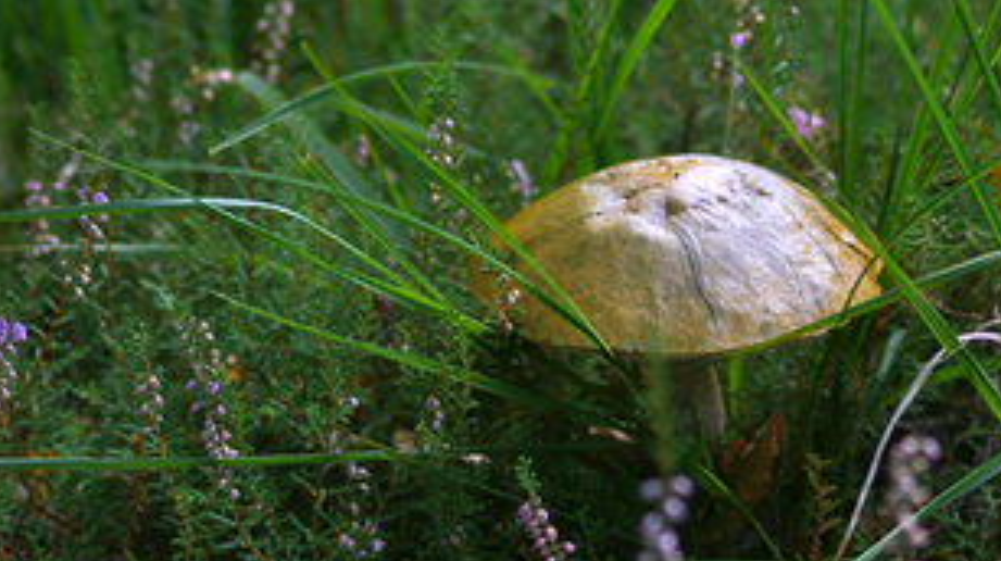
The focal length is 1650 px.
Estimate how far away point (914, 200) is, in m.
0.500
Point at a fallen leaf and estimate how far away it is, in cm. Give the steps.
Pixel: (745, 477)
Edge pixels: (709, 539), (780, 412)
Size in the image = sqrt((780 - 709)^2 + (539 - 412)^2) = 145 px
True size: about 4.3 cm
Depth = focal length * true size / size in the image = 1650 * 4.3 / 145 = 48.9 cm
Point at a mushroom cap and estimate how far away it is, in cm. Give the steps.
Pixel: (683, 259)
Edge pixels: (471, 265), (872, 256)
Size in the image = sqrt((872 - 471)^2 + (265 - 256)^2) = 401 px
True size: about 10.6 cm
Depth = focal length * true size / size in the image = 1650 * 10.6 / 401 = 43.6 cm
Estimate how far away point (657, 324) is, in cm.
42.2
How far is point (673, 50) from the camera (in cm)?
64.6
